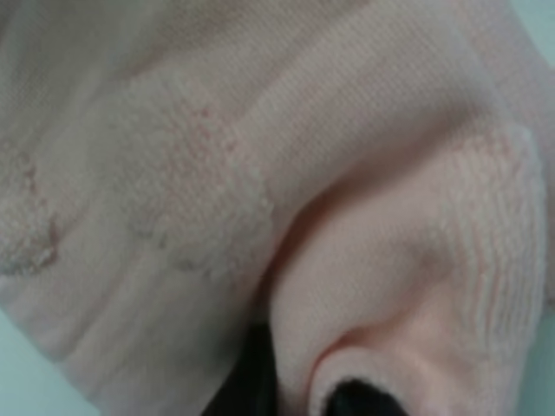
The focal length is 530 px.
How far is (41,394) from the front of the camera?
0.441 feet

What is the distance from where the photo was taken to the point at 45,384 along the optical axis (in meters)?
0.133
